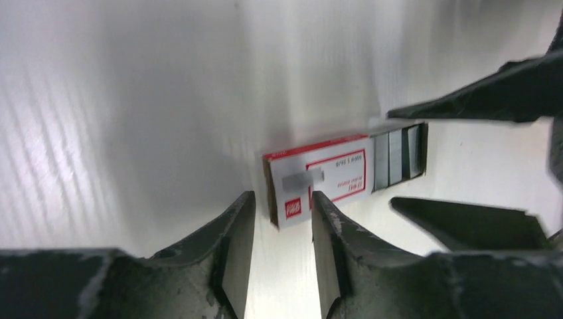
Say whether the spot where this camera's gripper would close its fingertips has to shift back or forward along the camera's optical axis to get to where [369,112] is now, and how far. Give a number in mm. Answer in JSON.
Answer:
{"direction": "forward", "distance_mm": 34}

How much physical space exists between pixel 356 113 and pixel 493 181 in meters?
0.20

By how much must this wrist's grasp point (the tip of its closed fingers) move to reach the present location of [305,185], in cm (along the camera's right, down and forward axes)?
(1.3, -0.5, 0.6)

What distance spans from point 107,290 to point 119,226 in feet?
0.34

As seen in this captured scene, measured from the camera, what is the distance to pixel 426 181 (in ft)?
0.75

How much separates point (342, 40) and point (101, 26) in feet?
0.39

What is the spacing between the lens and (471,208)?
16.9 cm

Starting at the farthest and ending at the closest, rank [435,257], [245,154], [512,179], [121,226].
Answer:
[512,179]
[245,154]
[121,226]
[435,257]

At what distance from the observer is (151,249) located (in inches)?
5.17

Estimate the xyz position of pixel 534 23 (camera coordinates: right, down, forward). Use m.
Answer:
(0.234, -0.129, 0.267)

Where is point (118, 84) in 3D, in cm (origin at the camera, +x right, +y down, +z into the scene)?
(-6.7, -3.0, 11.3)

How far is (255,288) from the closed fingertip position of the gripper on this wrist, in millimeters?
59

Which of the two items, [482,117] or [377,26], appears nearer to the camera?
[482,117]

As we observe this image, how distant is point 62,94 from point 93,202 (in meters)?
0.04

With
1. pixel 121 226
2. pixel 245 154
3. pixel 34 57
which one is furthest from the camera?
pixel 245 154

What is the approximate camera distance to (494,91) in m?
0.12

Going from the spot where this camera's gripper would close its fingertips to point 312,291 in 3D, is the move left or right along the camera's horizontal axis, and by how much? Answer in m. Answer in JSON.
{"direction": "right", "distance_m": 0.019}

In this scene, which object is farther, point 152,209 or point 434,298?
point 152,209

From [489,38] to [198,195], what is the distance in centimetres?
26.1

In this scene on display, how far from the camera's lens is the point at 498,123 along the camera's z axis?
0.882ft

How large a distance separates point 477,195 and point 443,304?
29.1 cm

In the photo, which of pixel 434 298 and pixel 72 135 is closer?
pixel 434 298

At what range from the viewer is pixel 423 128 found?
0.20 metres

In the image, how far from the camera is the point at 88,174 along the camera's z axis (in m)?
0.11

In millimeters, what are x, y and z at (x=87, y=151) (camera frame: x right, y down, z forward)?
(-78, -3, 112)

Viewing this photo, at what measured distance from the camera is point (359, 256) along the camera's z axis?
66 mm

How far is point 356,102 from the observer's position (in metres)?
0.18
